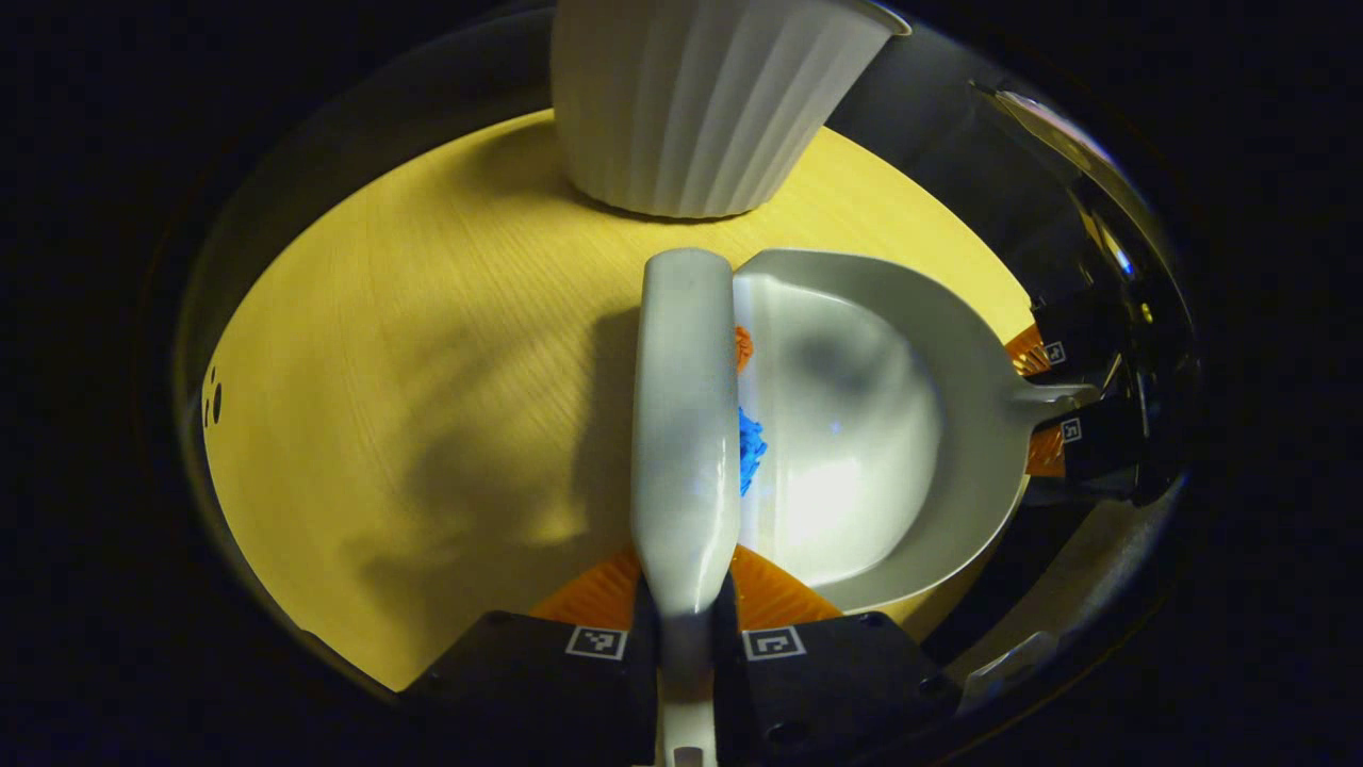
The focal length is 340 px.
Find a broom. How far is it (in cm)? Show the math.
Position in the image: (686, 417)
Endpoints: (631, 508), (739, 508)
Apparent size = 739 - 631 = 108 px
Actual size: about 3.3 cm
Depth = focal length * actual size / apparent size = 340 * 3.3 / 108 = 10.4 cm
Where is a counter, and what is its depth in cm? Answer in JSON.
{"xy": [426, 373], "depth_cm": 15.6}
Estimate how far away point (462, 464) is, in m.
0.147
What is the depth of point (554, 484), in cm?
15.2
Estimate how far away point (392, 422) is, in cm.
14.5
